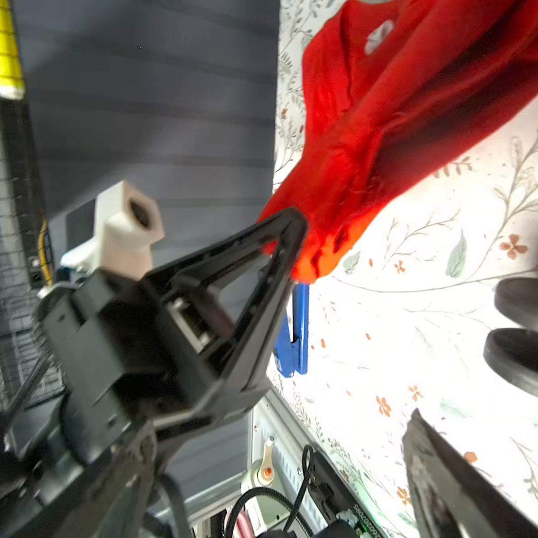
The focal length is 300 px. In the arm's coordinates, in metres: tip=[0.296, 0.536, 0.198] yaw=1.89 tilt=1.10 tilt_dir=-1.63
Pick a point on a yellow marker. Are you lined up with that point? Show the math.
Yellow marker: pixel (7, 62)
Where the gripper would land if it went straight down: (497, 348)
Offset right in the image ≈ -0.205 m
Offset up in the image ≈ 0.160 m
Image right, in the arm's axes = (cos(yaw), sin(yaw)) = (cos(1.89), sin(1.89)) = (-0.314, 0.949)
Image up, in the arm's axes = (-sin(yaw), cos(yaw)) = (-0.949, -0.314)
Move = offset right × image right + offset up × image up = -0.205 × (-0.314, 0.949) + 0.160 × (-0.949, -0.314) = (-0.087, -0.245) m
Goal = tip + move = (0.296, 0.536) + (-0.087, -0.245) = (0.209, 0.291) m
Distance to move = √((-0.087)² + (-0.245)²) = 0.260 m
Lined up (within 0.02 m)? 0.260 ≥ 0.02, so no
